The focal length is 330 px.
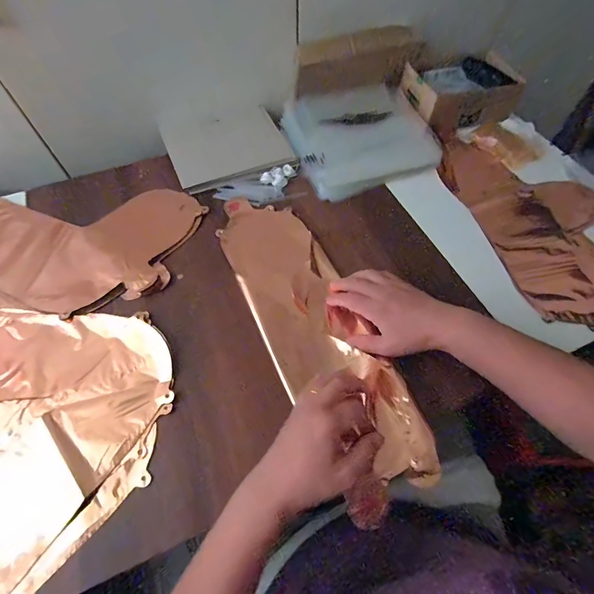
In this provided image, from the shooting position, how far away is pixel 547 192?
557 millimetres

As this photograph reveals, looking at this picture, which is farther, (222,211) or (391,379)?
(222,211)

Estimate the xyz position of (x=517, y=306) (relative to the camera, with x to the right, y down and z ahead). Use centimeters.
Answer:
(31.3, 1.4, 47.6)

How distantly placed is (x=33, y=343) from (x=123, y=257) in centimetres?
15.3

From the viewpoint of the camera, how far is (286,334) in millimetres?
419

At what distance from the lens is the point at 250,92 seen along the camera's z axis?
0.607 metres

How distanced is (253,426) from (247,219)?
0.307m

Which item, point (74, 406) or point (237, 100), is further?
point (237, 100)

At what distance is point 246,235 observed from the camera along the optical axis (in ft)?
1.659

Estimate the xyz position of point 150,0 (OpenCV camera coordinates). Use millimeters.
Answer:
(-231, -465, 525)

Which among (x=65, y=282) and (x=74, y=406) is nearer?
(x=74, y=406)

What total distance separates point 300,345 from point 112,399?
223mm

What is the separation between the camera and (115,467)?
1.130 feet

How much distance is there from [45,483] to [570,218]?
0.784 metres

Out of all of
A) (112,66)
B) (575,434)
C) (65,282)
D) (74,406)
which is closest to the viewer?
(575,434)

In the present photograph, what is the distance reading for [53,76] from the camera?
20.49 inches

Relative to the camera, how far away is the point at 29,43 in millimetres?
485

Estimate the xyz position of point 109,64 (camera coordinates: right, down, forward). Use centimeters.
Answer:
(-30.9, -38.2, 55.0)

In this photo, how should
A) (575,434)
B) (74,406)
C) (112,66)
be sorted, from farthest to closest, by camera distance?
(112,66) → (74,406) → (575,434)

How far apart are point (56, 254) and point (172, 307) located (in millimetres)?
218

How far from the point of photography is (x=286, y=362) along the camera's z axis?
398mm

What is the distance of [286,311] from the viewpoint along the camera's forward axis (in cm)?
43.7

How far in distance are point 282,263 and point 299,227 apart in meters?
0.071
